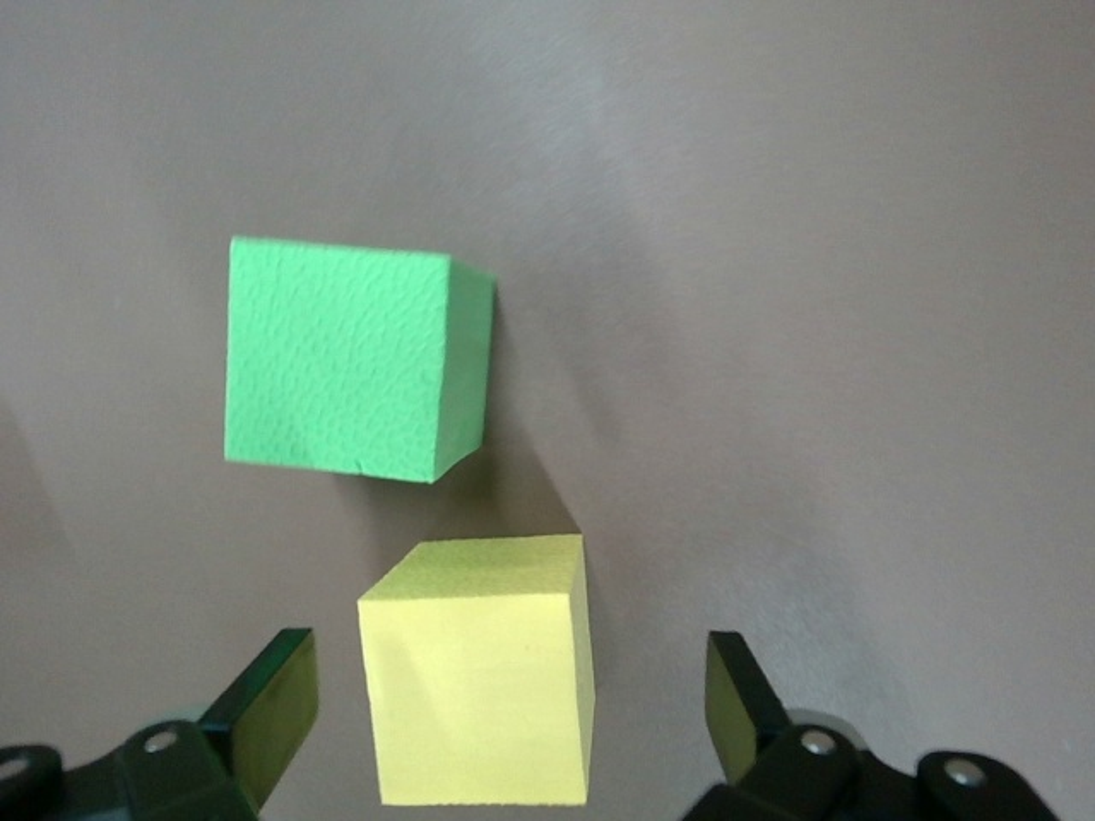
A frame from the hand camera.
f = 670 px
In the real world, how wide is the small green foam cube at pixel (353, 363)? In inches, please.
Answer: ~3.2 inches
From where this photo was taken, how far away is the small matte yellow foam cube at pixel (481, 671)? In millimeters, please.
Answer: ~184 millimeters
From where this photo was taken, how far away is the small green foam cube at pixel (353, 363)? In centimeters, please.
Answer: ~17.5 centimeters
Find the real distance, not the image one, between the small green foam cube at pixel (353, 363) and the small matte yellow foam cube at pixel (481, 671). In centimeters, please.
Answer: ~9.1 centimeters
